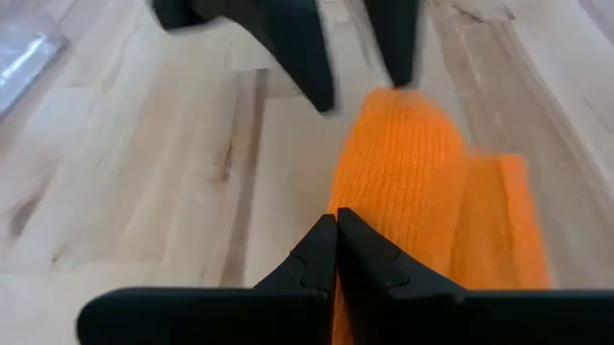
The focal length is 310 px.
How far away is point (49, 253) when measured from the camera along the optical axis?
0.165 m

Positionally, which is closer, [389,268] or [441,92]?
[389,268]

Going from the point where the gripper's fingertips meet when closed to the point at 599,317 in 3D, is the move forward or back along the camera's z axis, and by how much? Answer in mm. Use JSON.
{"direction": "back", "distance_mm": 74}

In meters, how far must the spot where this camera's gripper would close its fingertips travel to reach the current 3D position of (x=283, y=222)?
0.055

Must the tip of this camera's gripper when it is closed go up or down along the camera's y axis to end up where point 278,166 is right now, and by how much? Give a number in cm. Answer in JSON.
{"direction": "up", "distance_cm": 2.4}

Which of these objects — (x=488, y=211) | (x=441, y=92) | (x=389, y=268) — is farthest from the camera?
(x=441, y=92)

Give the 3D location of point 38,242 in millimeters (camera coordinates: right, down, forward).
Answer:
(-150, 37, 170)

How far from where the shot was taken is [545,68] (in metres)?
0.194

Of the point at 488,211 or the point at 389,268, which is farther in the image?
the point at 488,211

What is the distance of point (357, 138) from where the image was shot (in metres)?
0.127

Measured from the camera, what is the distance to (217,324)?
0.115 ft

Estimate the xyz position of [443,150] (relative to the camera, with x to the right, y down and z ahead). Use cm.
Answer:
(5.2, -1.0, 12.0)

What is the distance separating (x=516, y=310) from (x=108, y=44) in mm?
335

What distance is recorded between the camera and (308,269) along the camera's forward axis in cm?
6.6

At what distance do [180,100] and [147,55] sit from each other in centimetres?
7.3

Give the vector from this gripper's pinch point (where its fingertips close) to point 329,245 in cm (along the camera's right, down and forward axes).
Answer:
(-0.5, -0.1, -3.0)

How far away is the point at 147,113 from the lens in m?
0.216

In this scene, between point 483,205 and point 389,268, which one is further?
point 483,205

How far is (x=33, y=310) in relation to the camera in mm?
149

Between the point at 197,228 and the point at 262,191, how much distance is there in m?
0.039

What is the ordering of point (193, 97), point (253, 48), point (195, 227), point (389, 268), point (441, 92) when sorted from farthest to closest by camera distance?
1. point (253, 48)
2. point (193, 97)
3. point (441, 92)
4. point (195, 227)
5. point (389, 268)

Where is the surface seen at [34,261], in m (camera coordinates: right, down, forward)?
(-0.147, 0.046, 0.164)

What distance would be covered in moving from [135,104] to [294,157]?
0.130m

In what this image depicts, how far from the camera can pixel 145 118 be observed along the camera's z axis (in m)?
0.213

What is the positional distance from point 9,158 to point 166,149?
0.114 m

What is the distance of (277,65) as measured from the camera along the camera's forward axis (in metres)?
0.226

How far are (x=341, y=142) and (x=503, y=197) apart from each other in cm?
8.6
